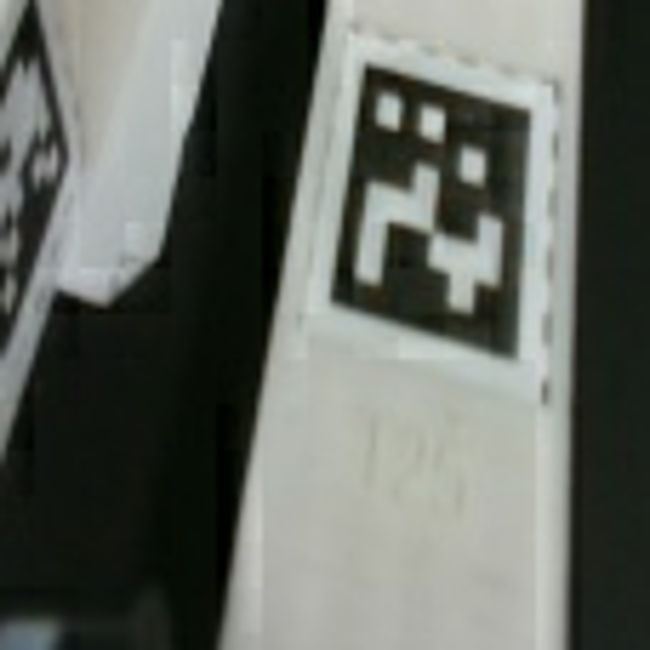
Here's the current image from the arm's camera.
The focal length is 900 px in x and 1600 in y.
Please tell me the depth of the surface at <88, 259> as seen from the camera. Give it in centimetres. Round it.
13
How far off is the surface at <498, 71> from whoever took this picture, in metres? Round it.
0.10
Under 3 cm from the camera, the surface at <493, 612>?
no
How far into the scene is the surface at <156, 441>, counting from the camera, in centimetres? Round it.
12
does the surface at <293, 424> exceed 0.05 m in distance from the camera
yes
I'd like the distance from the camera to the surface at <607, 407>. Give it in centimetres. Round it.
12
